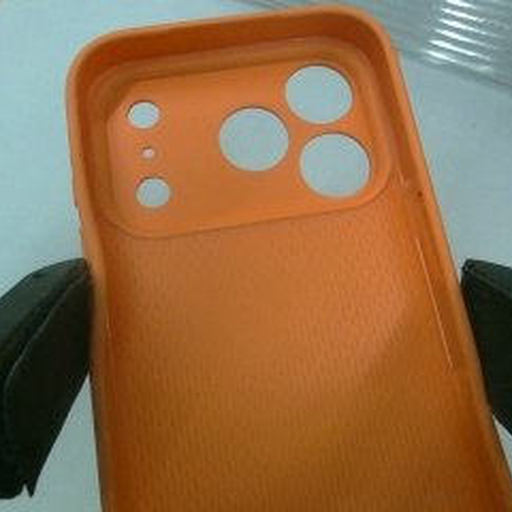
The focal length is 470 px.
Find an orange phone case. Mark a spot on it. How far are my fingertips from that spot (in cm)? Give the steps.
Where the fingertips would meet: at (268, 286), depth: about 11.4 cm
Orange phone case: at (289, 400), depth: about 8.8 cm
Ahead = object depth - fingertip depth = 8.8 - 11.4 = -2.6 cm
Right of the fingertips: about 0.2 cm
Down from the fingertips: about 2.0 cm
Straight-line distance = sqrt(ahead^2 + right^2 + down^2) = sqrt((-2.6)^2 + 0.2^2 + 2.0^2) = 3.3 cm
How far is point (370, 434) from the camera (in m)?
0.086
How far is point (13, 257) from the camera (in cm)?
22.3
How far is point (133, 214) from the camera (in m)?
0.097
